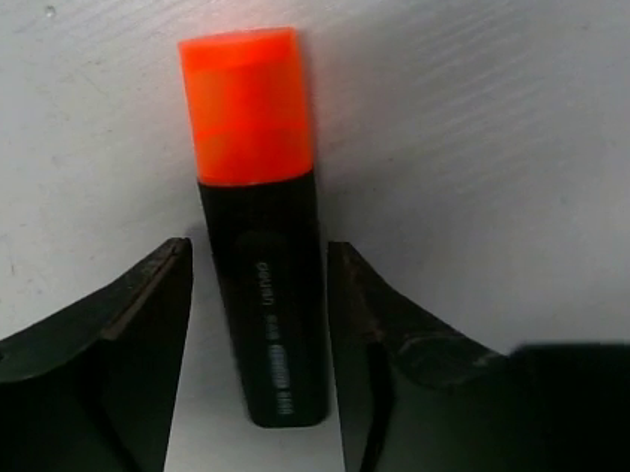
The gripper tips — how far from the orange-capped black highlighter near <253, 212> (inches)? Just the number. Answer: 0.8
